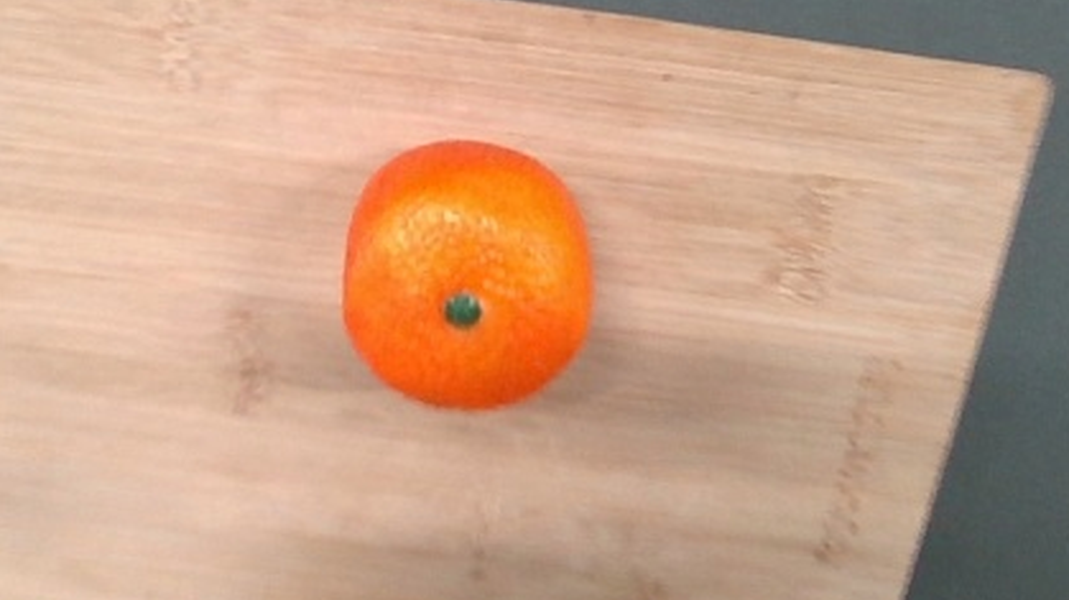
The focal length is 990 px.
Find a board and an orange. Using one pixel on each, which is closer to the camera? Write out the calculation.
Board: at (151, 460), depth ≈ 31.1 cm
Orange: at (468, 246), depth ≈ 23.3 cm
Compare the depths: 23.3 < 31.1
Closer to the camera: orange
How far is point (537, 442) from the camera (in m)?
0.30
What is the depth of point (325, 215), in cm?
28.7
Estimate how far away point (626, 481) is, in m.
0.30
